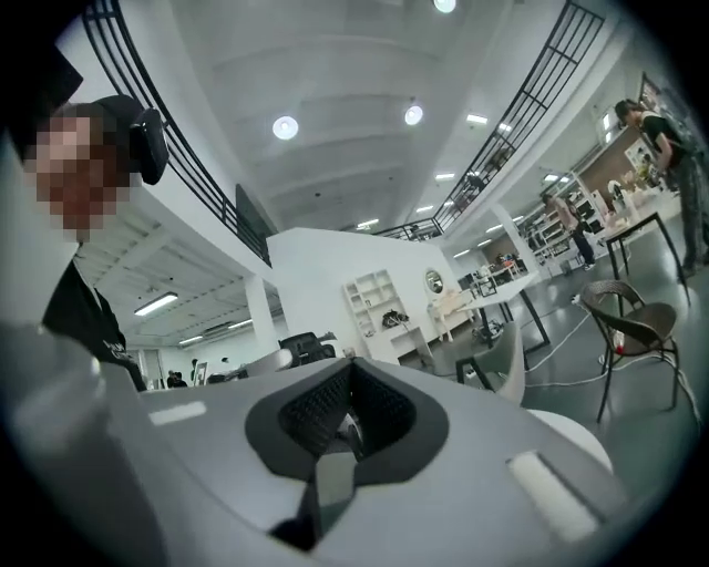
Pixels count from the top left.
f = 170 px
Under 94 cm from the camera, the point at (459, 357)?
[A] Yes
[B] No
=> [B] No
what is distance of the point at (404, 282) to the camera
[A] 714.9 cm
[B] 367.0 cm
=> [B] 367.0 cm
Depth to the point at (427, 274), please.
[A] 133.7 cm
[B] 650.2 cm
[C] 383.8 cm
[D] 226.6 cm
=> [C] 383.8 cm
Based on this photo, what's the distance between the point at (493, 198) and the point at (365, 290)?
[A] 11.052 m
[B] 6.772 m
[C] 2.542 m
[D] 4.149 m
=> [D] 4.149 m
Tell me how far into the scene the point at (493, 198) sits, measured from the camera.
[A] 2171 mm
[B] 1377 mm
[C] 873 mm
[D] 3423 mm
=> [D] 3423 mm
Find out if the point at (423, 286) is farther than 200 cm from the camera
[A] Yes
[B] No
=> [A] Yes
